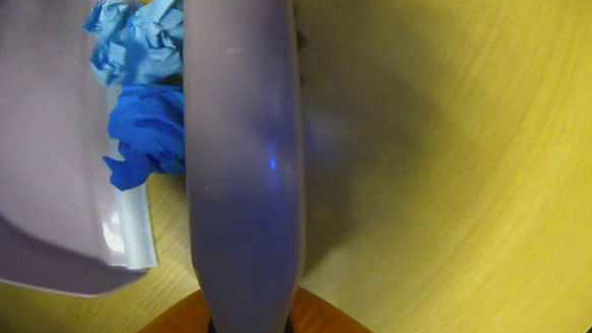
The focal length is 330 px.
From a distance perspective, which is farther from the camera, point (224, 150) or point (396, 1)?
point (396, 1)

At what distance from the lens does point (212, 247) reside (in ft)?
0.302

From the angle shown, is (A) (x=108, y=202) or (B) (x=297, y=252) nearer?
(B) (x=297, y=252)

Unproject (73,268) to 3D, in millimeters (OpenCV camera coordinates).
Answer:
(-120, 67, 140)

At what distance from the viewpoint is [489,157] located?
0.136 metres

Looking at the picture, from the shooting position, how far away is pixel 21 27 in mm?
118

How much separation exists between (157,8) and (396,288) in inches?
7.10

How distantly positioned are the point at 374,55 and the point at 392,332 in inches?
6.19

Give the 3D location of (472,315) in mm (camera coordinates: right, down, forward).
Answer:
(109, 98, 152)

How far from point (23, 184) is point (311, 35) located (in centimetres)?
17.8

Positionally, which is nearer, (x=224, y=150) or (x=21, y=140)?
(x=224, y=150)

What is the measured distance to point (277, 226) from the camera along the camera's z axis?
0.309 ft

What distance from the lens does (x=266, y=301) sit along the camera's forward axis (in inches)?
3.77

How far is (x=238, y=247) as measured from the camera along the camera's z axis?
0.300 feet

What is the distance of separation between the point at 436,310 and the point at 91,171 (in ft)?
0.652

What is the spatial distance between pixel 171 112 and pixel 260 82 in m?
0.043

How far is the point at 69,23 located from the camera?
121 millimetres

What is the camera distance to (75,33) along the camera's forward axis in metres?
0.122

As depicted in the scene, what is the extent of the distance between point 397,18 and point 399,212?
97mm

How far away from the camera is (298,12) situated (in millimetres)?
125

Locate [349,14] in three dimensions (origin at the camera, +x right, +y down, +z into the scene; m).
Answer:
(0.026, -0.074, 0.125)
